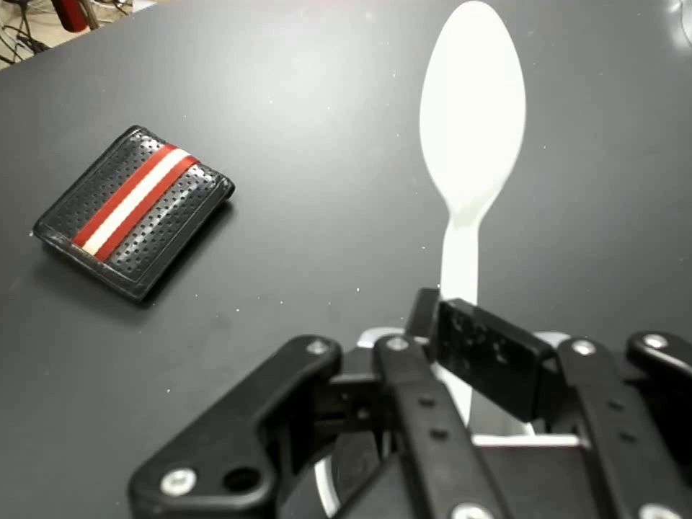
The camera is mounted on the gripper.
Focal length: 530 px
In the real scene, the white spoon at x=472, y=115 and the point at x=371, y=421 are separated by 11.5 cm, point to point.
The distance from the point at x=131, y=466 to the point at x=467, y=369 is 24.1 cm.
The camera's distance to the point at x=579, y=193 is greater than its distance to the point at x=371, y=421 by 28.9 cm.
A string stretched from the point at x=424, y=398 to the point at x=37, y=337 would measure 31.5 cm.
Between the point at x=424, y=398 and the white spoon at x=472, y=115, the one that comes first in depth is the point at x=424, y=398.
